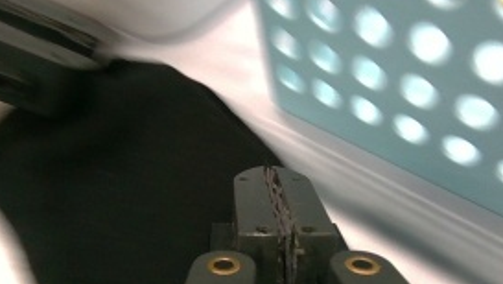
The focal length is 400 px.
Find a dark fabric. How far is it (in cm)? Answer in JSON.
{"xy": [107, 179], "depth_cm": 14.5}
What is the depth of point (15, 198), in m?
0.15
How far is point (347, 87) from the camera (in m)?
0.12
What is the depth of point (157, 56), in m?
0.20
